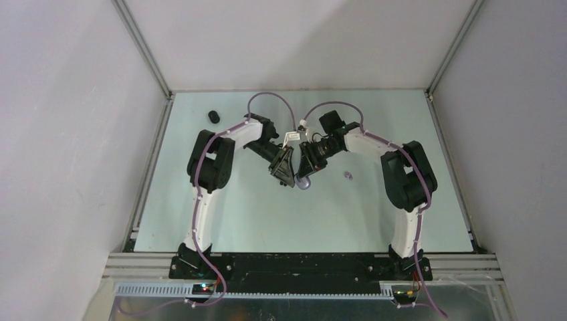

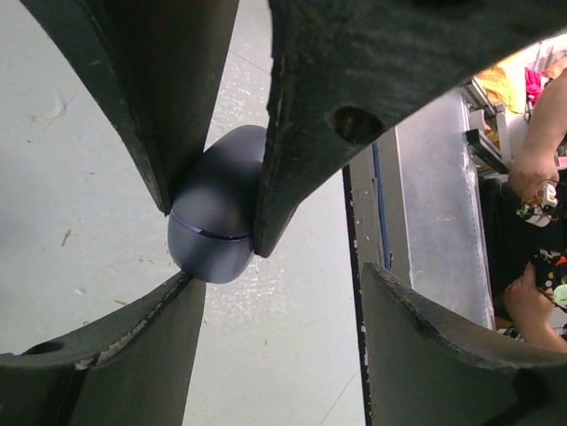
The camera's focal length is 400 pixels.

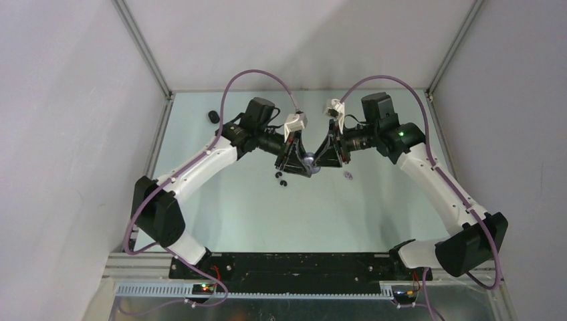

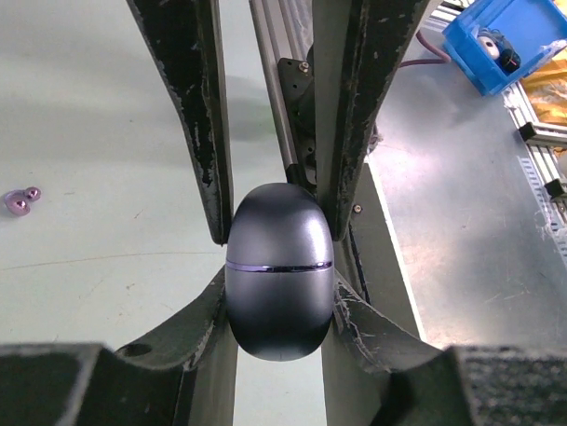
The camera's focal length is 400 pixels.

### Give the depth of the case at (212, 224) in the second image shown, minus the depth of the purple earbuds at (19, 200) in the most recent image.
-0.240 m

